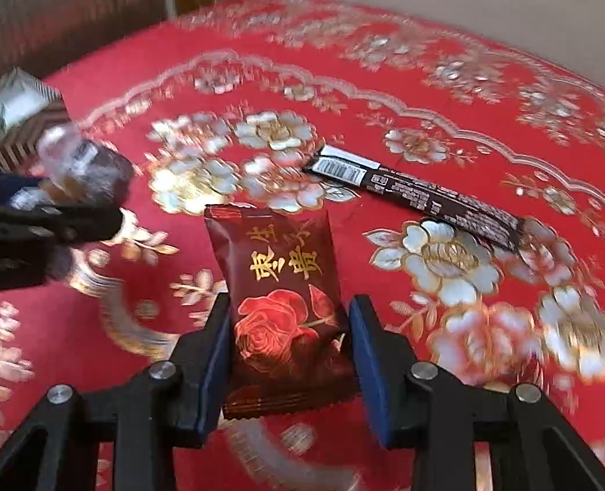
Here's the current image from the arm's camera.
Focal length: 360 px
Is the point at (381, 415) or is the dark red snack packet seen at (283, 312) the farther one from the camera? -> The dark red snack packet seen at (283, 312).
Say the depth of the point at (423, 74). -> 327 millimeters.
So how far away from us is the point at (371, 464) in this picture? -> 123 millimeters.
